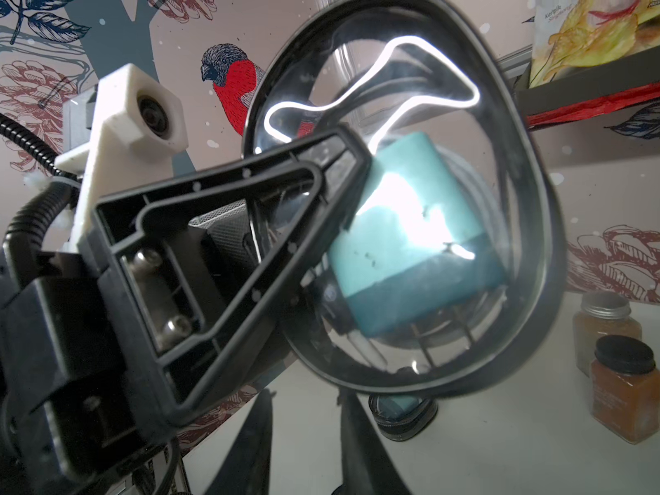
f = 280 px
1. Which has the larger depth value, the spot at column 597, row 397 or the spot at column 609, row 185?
The spot at column 609, row 185
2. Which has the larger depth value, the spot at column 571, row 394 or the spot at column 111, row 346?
The spot at column 571, row 394
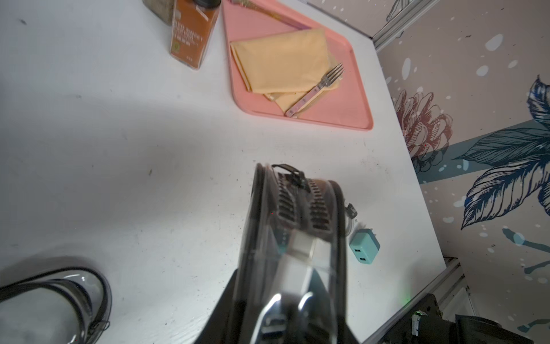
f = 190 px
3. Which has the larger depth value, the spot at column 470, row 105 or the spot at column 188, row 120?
The spot at column 470, row 105
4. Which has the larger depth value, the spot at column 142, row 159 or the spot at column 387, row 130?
The spot at column 387, row 130
